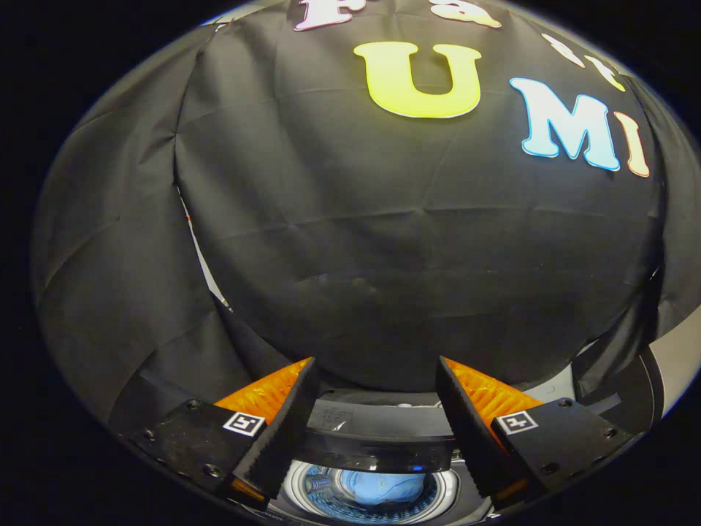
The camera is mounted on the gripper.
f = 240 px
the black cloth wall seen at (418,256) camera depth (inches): 24.6
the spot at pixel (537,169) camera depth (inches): 17.8
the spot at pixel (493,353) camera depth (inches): 28.8
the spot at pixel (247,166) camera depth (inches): 20.1
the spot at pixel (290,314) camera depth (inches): 27.9
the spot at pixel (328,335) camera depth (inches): 29.6
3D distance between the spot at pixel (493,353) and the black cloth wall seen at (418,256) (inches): 22.1
